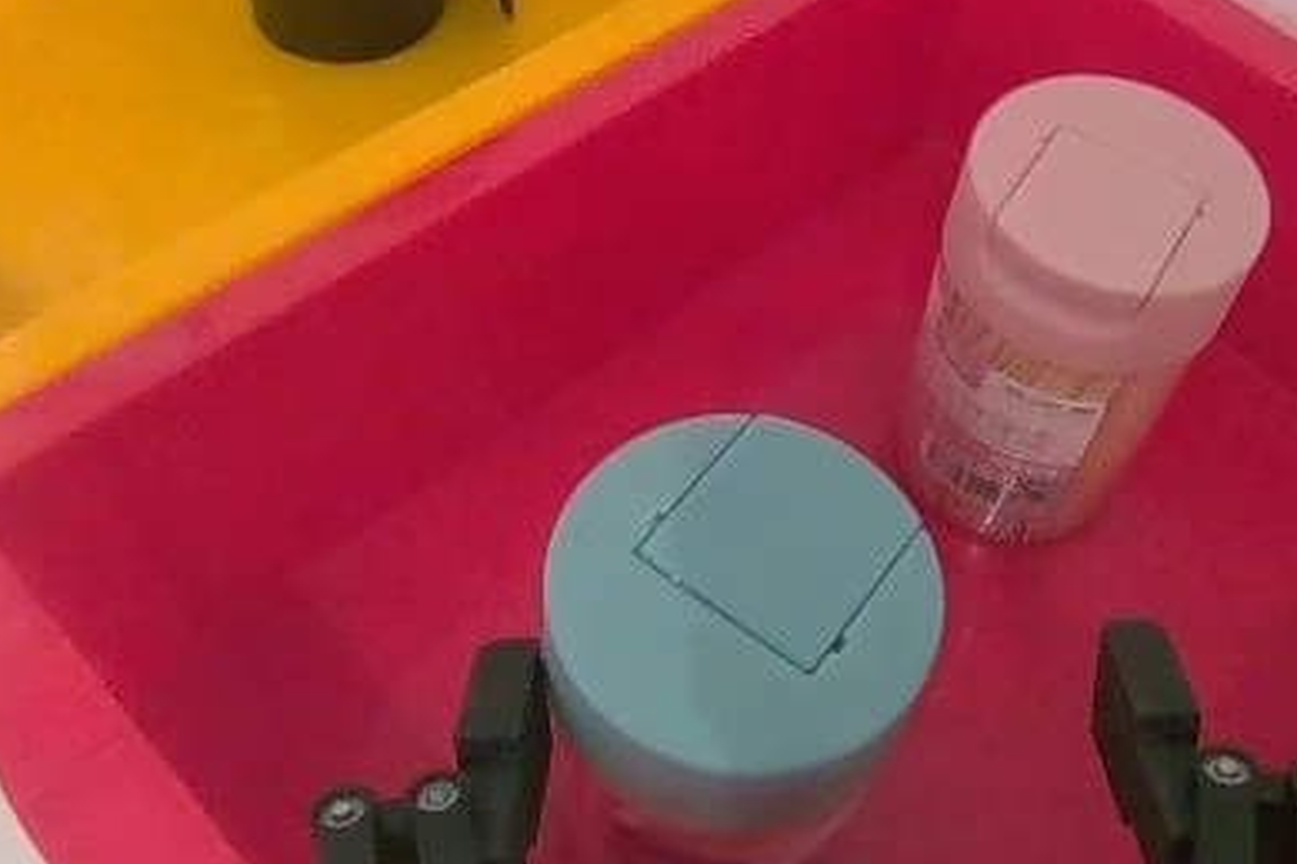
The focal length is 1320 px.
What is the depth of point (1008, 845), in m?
0.226
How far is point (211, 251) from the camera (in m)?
0.199
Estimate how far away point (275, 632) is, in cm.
23.2
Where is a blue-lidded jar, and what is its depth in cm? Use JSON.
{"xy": [738, 625], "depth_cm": 15.0}
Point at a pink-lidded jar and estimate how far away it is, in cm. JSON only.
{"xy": [1081, 301], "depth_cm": 19.9}
